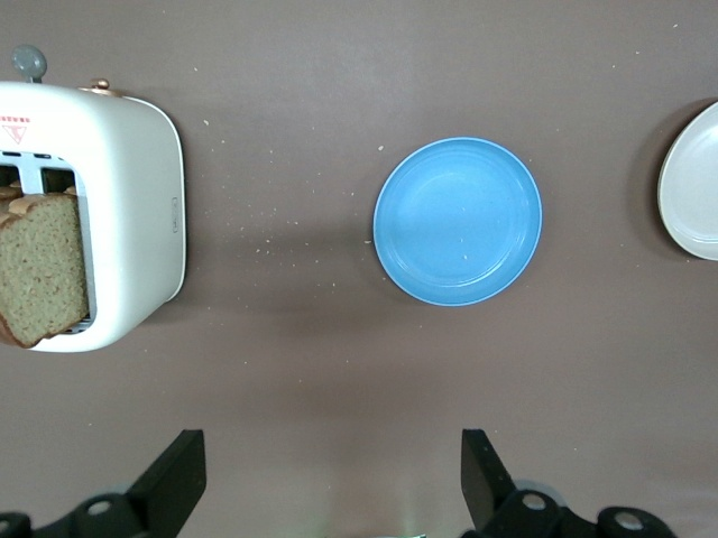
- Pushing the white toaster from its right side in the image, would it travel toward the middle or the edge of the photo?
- The edge
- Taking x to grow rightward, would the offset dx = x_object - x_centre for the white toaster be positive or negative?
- Negative
